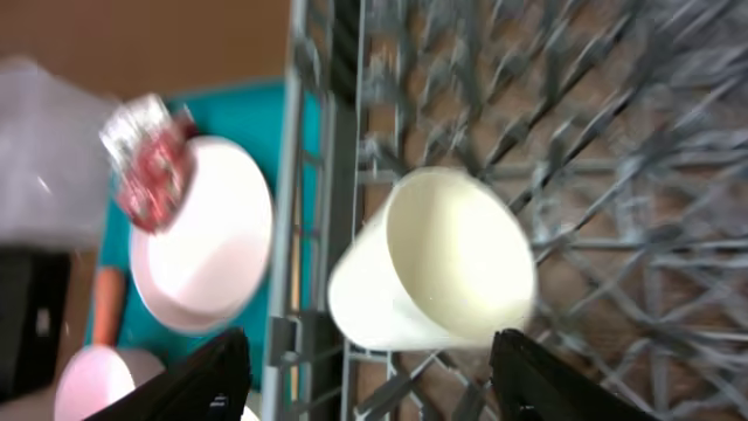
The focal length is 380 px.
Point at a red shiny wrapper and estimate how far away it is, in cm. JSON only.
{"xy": [146, 165], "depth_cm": 36.9}
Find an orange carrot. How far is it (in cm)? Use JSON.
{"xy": [106, 303], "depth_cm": 40.4}
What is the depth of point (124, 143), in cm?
38.7
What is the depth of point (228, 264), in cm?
36.7
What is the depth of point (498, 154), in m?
0.28
